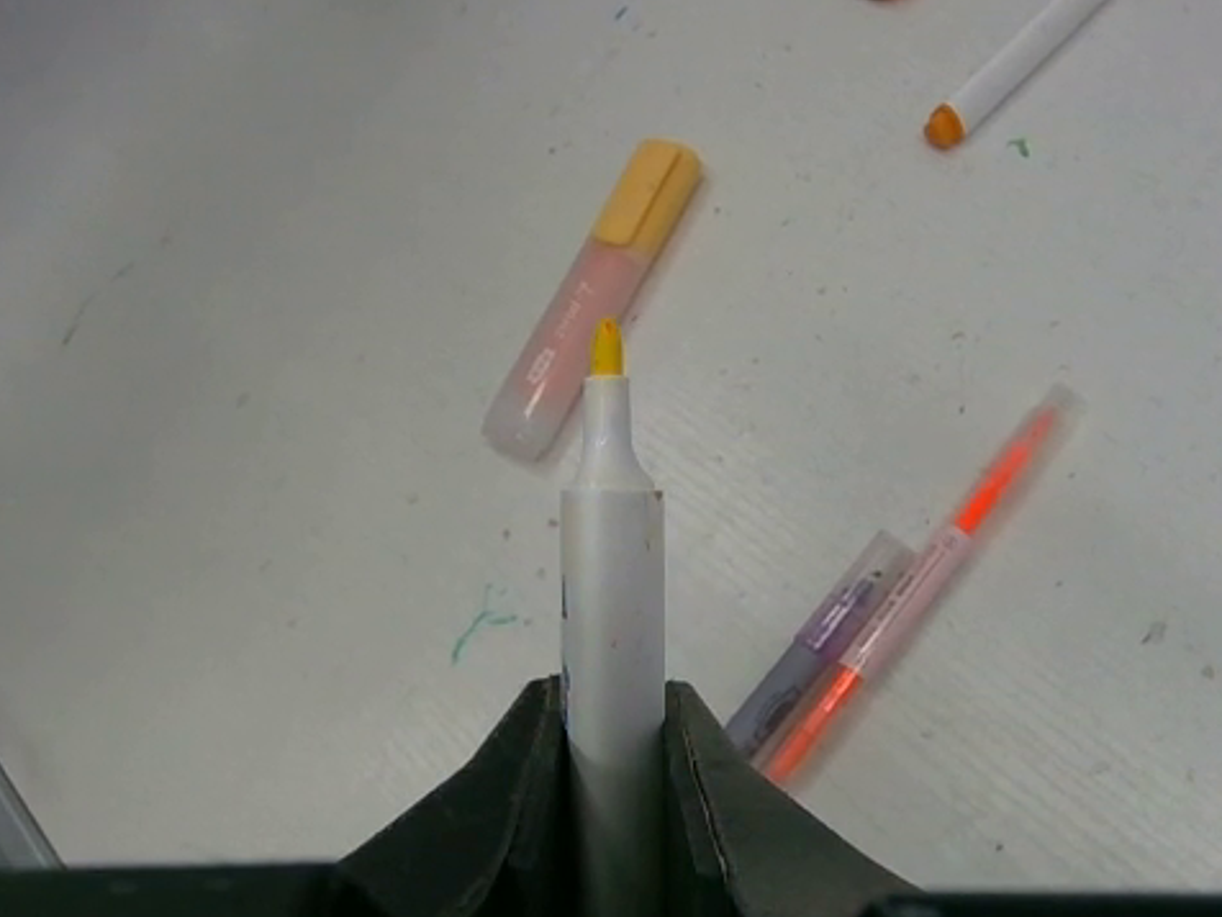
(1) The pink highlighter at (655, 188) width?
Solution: Approx. 2.2 cm
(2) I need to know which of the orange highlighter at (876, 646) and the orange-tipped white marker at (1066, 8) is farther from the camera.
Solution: The orange-tipped white marker
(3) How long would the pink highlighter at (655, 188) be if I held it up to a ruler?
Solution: Approx. 11.7 cm
